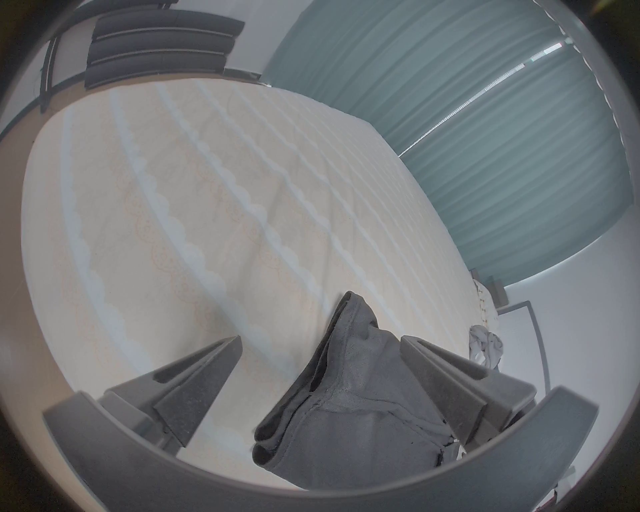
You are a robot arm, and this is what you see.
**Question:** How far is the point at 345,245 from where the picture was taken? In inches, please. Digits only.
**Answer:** 9.7

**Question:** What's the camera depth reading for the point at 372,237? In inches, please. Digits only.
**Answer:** 11.9

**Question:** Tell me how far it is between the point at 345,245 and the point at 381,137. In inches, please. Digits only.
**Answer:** 43.9

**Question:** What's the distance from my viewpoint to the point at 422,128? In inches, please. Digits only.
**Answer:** 41.1

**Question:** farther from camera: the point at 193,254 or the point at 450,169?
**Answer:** point at 450,169

